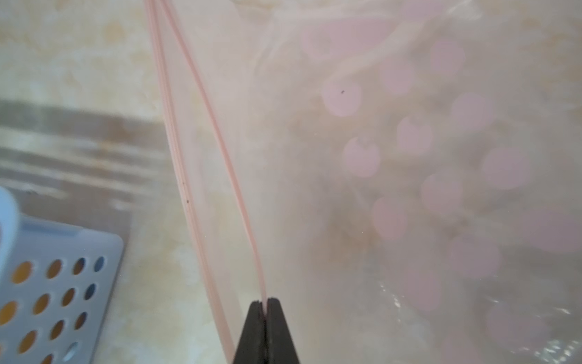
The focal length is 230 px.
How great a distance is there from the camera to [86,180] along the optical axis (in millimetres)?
156

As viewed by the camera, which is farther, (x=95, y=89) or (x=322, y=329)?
(x=95, y=89)

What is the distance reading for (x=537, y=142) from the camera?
0.182 m

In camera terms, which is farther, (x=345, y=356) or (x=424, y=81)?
(x=424, y=81)

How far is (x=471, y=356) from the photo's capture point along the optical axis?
148 mm

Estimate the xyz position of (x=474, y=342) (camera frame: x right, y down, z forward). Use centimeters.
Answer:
(10.6, 8.8, 14.9)

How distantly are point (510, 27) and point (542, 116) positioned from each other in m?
0.074

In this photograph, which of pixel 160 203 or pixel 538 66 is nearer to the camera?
pixel 160 203

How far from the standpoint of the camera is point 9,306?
84mm

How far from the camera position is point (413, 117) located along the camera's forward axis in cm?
18.3

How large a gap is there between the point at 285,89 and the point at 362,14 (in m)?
0.094

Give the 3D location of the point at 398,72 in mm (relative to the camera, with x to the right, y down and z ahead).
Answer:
(83, -80, 192)

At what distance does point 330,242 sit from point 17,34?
0.327 meters

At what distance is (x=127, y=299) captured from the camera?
5.52 inches

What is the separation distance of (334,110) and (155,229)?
0.152 metres

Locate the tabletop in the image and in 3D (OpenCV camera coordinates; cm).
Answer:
(49, 35), at (-22.3, -12.6, 19.1)

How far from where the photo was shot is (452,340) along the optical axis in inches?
5.87

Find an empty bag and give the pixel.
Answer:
[410,143]

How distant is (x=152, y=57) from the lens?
0.187m
